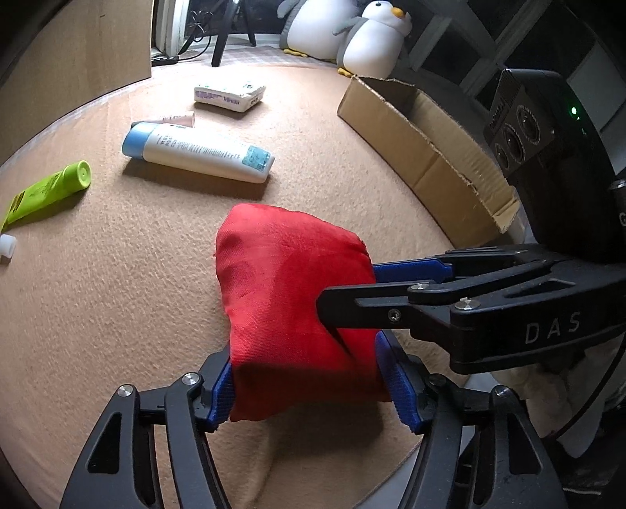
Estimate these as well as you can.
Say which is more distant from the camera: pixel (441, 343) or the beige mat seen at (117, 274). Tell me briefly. the beige mat seen at (117, 274)
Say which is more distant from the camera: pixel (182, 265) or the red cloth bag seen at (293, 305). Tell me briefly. pixel (182, 265)
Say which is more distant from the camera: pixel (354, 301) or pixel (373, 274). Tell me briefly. pixel (373, 274)
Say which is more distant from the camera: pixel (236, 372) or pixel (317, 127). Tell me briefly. pixel (317, 127)
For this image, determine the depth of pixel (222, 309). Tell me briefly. About 5.7 inches.
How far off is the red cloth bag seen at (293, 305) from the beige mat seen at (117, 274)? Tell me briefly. They're about 5.2 inches apart.
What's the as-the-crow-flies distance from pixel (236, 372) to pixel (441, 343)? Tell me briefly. Around 2.9 inches, point to point.
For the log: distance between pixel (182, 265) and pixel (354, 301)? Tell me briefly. Around 4.6 inches.
